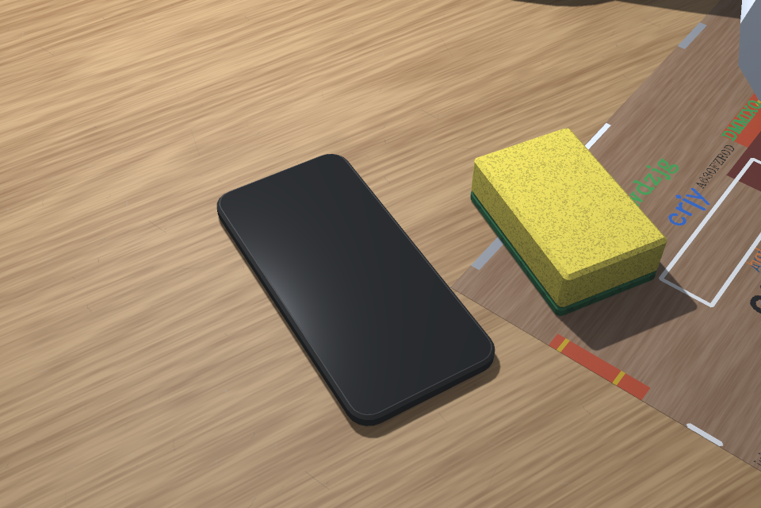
I'm wondering whether the sponge is less wide than 4 cm. Return JSON.
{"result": false}
So how long's the sponge? Give it in cm. Round it. Return JSON.
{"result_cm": 9}
How far away does the sponge sit from the point where this was shot? Give it in cm. Round it. Return JSON.
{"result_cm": 47}
